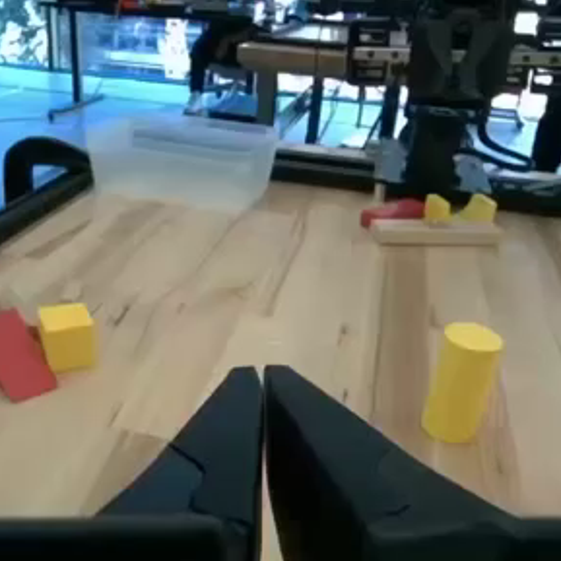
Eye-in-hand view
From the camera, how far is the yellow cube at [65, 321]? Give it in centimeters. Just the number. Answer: 38.2
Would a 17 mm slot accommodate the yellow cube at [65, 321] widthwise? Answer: No
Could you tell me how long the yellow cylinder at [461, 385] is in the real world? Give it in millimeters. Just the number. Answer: 66
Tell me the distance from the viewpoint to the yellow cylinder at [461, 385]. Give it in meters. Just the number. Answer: 0.327
